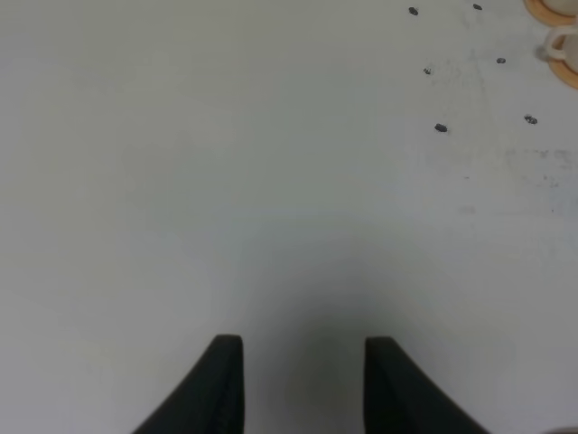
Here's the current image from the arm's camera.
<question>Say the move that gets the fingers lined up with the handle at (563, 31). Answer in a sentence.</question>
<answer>Go 20.8 cm to the right and 4.3 cm up.</answer>
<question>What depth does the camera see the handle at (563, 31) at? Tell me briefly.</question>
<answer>Roughly 42.9 cm.</answer>
